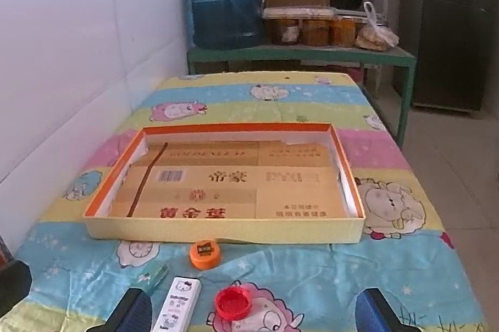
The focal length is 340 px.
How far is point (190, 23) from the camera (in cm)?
109.3
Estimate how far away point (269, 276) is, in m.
0.312
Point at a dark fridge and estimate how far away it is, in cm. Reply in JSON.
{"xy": [443, 17], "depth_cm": 160.8}
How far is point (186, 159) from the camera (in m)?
0.486
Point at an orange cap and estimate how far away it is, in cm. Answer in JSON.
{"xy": [205, 254], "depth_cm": 32.1}
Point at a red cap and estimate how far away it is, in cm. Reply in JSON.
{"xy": [233, 302], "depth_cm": 28.8}
